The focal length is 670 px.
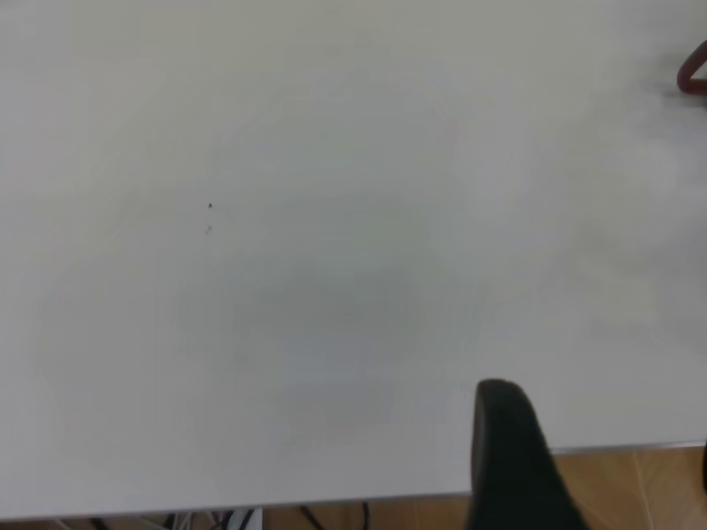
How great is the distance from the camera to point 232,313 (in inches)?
20.16

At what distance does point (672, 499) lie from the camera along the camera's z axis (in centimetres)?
161.9

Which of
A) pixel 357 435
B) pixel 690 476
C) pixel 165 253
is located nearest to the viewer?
pixel 357 435

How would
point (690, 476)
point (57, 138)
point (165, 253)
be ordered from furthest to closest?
point (690, 476) > point (57, 138) > point (165, 253)

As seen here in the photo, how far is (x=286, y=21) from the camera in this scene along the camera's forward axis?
0.632 meters

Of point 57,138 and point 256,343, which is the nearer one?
point 256,343

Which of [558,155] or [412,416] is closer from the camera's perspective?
[412,416]

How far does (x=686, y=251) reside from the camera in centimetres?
52.3

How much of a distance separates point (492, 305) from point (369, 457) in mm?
145

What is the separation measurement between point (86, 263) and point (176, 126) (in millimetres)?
141

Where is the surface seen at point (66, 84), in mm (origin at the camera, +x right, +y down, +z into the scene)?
(-262, -168, 608)

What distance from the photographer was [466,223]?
53.8 centimetres

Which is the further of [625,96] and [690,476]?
[690,476]

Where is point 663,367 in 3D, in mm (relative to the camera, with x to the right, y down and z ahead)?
(215, 67, 485)

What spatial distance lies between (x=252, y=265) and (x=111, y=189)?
0.140 m

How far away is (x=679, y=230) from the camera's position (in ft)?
1.739

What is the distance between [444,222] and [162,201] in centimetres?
23.0

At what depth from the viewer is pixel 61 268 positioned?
20.95 inches

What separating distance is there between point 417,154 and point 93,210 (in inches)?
10.58

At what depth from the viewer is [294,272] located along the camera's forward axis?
52.5 centimetres

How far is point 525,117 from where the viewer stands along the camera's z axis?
57.9 cm

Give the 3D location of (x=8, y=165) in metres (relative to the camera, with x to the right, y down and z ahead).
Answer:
(-0.296, -0.091, 0.574)

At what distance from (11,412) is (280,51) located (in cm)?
37.2
